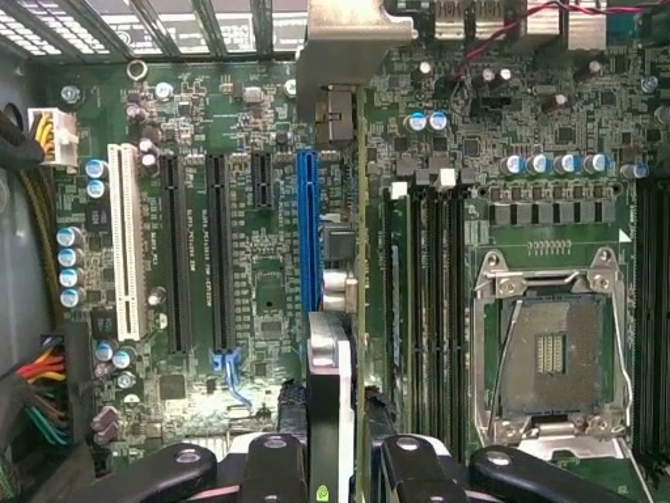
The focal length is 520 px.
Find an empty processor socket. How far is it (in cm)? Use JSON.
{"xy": [550, 350], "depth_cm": 25.0}
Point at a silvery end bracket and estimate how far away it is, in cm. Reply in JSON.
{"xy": [344, 22], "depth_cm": 11.7}
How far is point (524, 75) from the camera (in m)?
0.24
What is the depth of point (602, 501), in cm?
8.5
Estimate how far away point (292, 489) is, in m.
0.09
